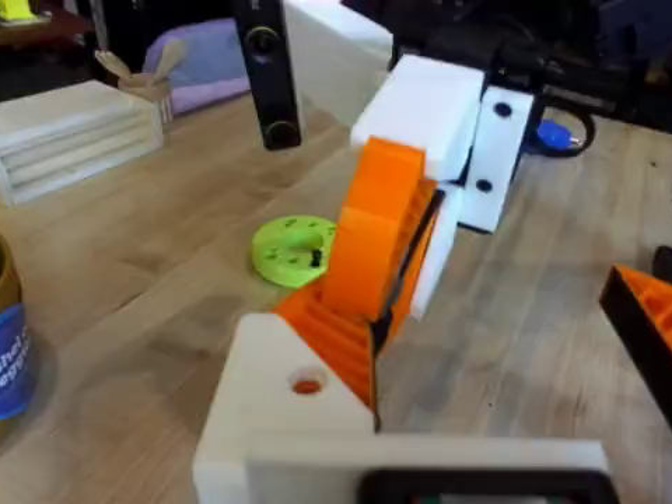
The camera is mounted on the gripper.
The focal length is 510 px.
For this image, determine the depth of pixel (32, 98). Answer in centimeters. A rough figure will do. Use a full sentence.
The camera is separated from pixel (32, 98) by 59 cm.
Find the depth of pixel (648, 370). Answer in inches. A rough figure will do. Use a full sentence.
Pixel (648, 370) is at a depth of 6 in.
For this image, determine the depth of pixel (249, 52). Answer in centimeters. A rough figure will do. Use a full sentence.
Seen from the camera, pixel (249, 52) lies at a depth of 30 cm.
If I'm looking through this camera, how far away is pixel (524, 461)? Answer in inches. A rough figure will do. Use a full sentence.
From the lens, pixel (524, 461) is about 3 in away.
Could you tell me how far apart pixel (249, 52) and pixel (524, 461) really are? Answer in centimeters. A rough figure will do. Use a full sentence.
Going straight from pixel (249, 52) to pixel (524, 461) covers 27 cm.
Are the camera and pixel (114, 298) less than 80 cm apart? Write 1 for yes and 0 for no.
1
